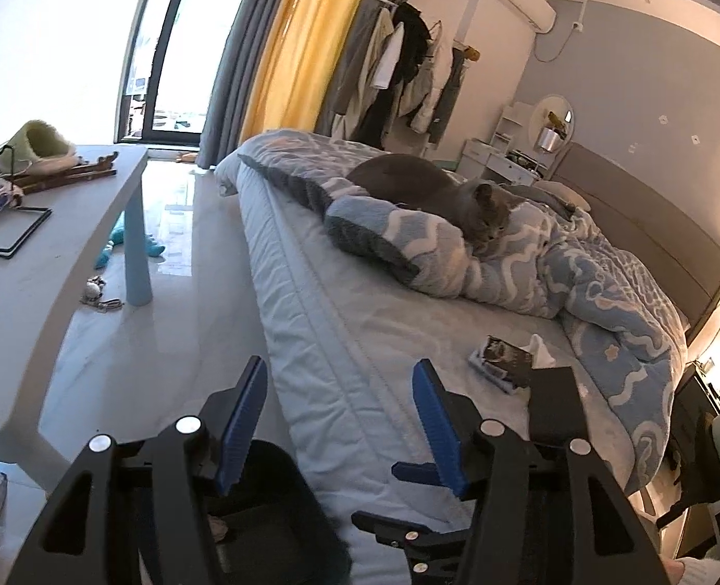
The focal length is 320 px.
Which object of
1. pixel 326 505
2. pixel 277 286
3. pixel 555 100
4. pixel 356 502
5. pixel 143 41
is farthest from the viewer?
pixel 555 100

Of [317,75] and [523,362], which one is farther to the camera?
[317,75]

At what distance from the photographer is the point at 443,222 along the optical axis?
0.442 m

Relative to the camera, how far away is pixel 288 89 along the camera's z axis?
1557 mm

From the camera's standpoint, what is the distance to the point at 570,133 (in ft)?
6.072

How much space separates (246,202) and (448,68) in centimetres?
169.3

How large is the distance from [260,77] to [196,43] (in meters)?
0.648

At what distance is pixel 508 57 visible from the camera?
196.1 centimetres

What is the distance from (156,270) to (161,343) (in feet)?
1.073

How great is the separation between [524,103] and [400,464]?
2.961 metres

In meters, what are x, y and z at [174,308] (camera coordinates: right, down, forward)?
(-0.544, 0.051, 0.829)

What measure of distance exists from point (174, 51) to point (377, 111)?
1431mm

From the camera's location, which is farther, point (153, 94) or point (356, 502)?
point (153, 94)

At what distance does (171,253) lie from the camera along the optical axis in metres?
1.006

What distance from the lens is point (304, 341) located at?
1.453 ft

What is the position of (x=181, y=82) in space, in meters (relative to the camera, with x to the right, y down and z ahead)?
(-1.180, -1.416, 1.555)

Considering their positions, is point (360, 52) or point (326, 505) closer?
point (326, 505)

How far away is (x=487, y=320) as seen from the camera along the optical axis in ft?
1.642

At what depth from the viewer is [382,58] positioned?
145.1 centimetres

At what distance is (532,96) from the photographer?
2.071 m

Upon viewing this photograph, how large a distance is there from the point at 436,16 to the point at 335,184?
2148 millimetres

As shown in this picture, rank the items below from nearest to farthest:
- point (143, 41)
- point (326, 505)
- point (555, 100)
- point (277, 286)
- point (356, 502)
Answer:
point (356, 502) < point (326, 505) < point (277, 286) < point (143, 41) < point (555, 100)

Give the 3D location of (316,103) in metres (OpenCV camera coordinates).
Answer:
(-0.254, -1.165, 1.722)
